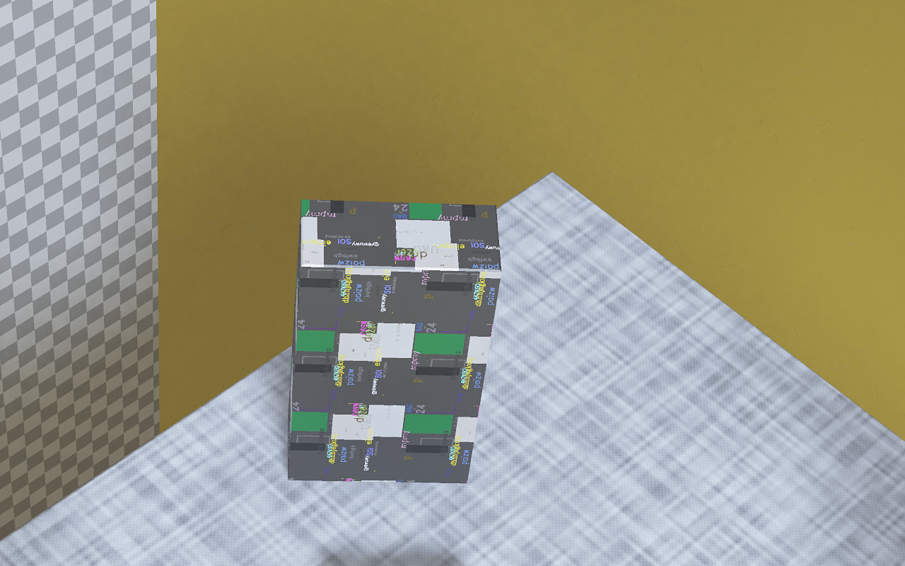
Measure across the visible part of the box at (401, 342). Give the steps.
True size ~ 9.0 cm
Edge pixels: (293, 336), (488, 348)
Apparent size = sqrt((488 - 293)**2 + (348 - 336)**2) = 195 px
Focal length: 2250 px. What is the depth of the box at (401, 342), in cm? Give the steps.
Depth = focal length * true size / apparent size = 2250 * 9.0 / 195 = 103.8 cm
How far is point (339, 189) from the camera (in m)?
2.35
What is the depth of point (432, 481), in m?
1.11
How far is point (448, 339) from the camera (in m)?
1.03
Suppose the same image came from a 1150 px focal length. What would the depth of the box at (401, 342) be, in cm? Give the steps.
Depth = focal length * true size / apparent size = 1150 * 9.0 / 195 = 53.1 cm
